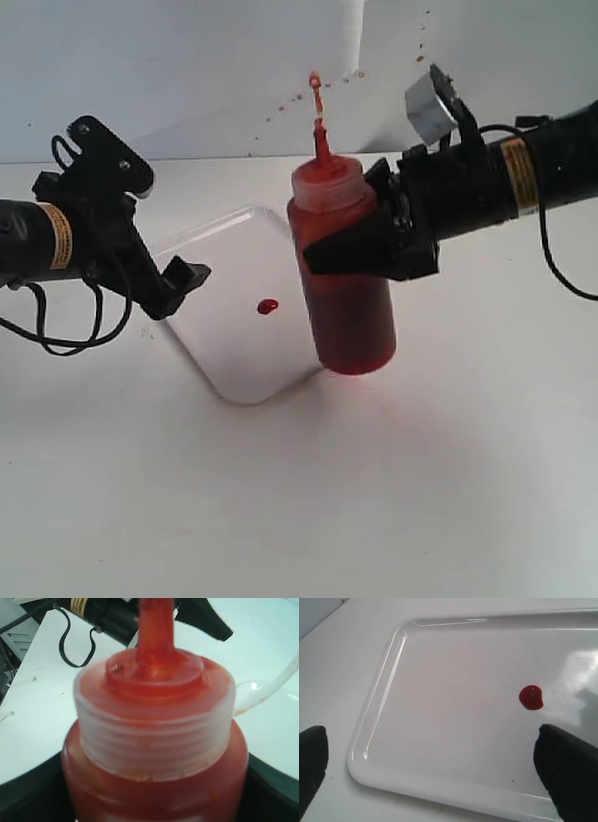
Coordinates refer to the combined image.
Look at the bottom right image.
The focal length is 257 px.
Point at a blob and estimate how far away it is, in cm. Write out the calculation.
Position in the image: (531, 698)
Opposite edges: (519, 699), (541, 696)
Size in the image = √((541 − 519)² + (699 − 696)²) = 22 px
True size ≈ 1.9 cm
Distance = focal length × true size ÷ size in the image = 257 × 1.9 ÷ 22 = 22.2 cm
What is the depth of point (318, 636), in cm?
36.2
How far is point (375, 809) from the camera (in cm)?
21.9
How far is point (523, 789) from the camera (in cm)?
19.5
